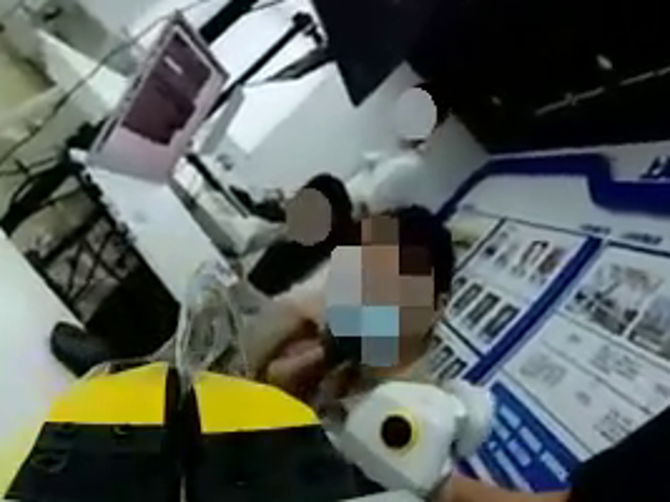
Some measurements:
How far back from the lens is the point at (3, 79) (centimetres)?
approx. 317.8 centimetres
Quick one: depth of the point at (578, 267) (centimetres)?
approx. 230.2 centimetres
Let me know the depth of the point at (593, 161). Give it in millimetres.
approx. 2842 millimetres
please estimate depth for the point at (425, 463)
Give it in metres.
approx. 0.304 metres
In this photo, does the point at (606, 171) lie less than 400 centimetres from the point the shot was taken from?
yes
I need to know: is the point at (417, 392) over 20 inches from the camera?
no
